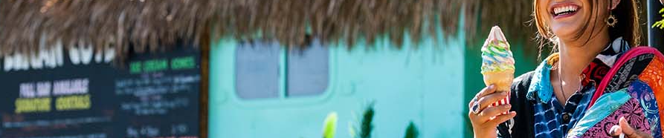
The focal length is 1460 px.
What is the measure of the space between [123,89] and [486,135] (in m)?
6.93

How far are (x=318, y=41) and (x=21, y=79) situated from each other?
8.46ft

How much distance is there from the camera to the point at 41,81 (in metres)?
10.0

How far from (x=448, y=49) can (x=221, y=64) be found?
5.72 feet

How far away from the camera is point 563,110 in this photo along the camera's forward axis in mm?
2926

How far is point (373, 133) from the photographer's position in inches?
336

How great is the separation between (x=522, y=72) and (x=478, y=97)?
208 inches

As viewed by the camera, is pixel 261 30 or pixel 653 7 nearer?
pixel 653 7

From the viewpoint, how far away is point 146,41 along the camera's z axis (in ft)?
30.8

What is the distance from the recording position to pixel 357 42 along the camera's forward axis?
334 inches

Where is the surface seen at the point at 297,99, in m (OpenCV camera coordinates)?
(-0.21, 0.18, 8.85)

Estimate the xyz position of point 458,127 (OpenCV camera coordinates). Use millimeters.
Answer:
(693, 320, 8029)

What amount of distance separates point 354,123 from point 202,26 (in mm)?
1199

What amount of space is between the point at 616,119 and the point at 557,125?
0.22 metres

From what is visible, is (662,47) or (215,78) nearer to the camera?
(662,47)

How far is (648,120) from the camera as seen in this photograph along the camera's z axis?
108 inches

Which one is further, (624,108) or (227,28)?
(227,28)

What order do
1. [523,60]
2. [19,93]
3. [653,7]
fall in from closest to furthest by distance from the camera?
[653,7], [523,60], [19,93]

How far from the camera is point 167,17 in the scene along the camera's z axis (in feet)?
29.8

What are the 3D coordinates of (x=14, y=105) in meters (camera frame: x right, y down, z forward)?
(-2.22, 0.26, 10.22)

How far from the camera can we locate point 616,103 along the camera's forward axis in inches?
108

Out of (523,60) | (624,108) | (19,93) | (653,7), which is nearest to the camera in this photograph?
(624,108)

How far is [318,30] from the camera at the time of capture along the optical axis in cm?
851
